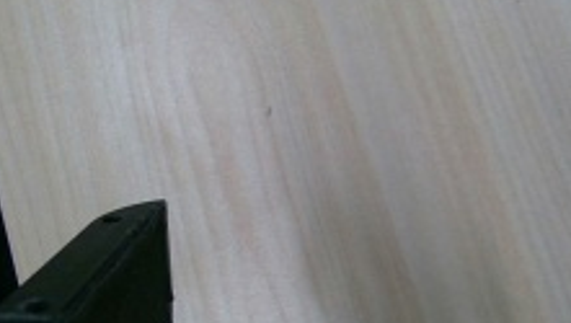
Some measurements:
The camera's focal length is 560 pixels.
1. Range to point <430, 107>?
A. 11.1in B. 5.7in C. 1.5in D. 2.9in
B. 5.7in
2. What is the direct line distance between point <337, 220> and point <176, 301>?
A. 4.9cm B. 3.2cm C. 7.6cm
A. 4.9cm
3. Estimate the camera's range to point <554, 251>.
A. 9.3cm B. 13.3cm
B. 13.3cm
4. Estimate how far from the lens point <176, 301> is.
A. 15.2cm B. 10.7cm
A. 15.2cm
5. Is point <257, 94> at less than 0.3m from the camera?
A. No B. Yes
B. Yes
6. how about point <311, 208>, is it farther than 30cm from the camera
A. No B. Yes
A. No
